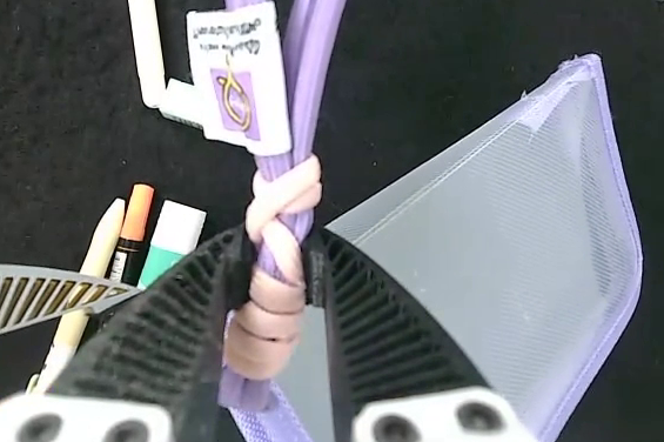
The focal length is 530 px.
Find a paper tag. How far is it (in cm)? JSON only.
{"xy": [235, 46], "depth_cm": 10.3}
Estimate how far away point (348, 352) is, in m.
0.09
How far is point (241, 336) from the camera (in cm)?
12.6
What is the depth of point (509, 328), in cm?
24.7
